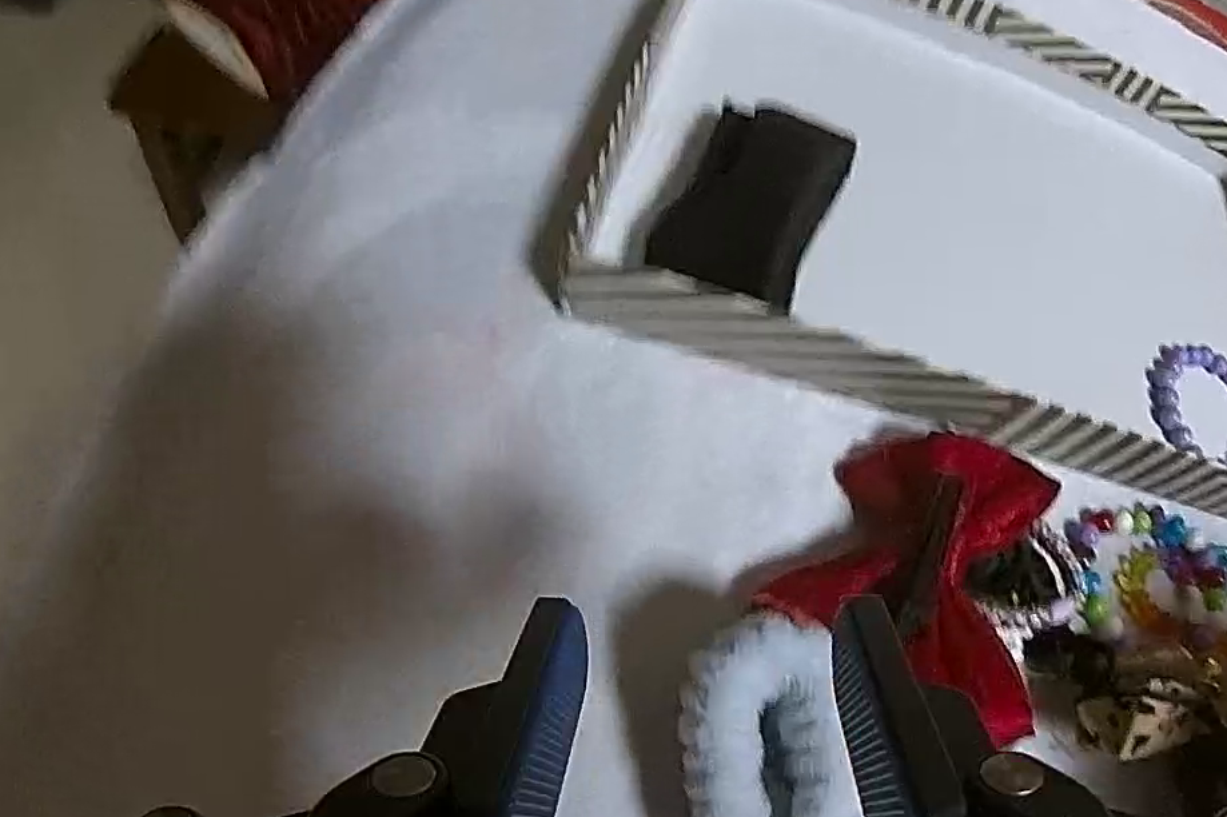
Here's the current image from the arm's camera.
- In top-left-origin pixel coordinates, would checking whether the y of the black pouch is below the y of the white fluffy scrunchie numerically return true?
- yes
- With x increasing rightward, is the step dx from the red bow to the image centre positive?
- no
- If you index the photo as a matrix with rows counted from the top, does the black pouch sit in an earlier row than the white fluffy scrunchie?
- yes
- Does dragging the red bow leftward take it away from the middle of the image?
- no
